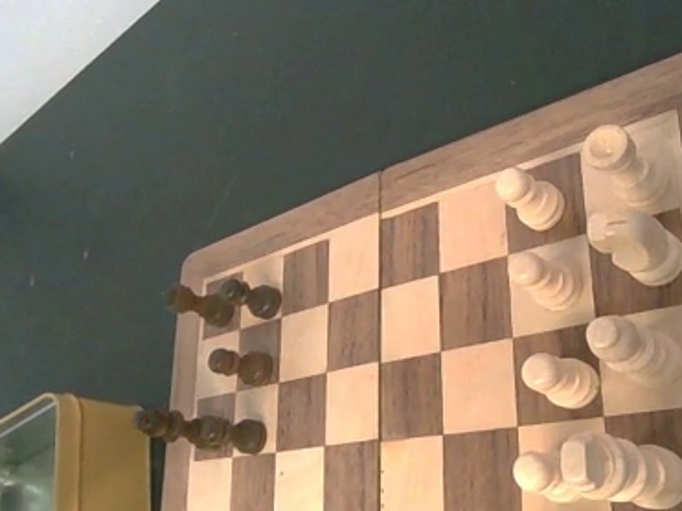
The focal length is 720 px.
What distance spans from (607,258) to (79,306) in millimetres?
407

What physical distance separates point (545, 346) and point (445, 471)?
2.19 inches

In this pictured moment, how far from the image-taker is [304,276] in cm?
32.6

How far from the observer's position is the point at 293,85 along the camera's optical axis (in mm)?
422

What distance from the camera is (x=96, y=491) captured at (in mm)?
374

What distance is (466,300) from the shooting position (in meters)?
0.261

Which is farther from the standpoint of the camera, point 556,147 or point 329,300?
point 329,300

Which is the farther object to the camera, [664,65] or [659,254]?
[664,65]

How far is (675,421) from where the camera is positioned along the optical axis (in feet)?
0.652

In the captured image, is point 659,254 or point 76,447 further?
point 76,447

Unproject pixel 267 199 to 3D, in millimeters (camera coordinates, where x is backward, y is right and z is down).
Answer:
(-405, -41, -30)

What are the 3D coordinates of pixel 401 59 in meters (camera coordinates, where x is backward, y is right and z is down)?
(-0.364, 0.030, -0.096)

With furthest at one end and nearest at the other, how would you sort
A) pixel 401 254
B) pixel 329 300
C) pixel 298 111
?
1. pixel 298 111
2. pixel 329 300
3. pixel 401 254

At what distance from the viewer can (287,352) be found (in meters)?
0.319

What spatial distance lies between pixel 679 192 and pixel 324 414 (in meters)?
0.157

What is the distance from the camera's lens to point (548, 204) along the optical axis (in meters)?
0.241

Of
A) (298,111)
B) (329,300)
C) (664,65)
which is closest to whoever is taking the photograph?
(664,65)

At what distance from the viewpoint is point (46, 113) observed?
2.269 ft

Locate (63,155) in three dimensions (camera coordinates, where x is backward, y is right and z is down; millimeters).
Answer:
(-632, -237, -85)

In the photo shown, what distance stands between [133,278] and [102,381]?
0.071 meters

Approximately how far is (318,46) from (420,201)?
0.163 m

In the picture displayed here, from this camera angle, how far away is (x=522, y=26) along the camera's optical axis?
0.316m
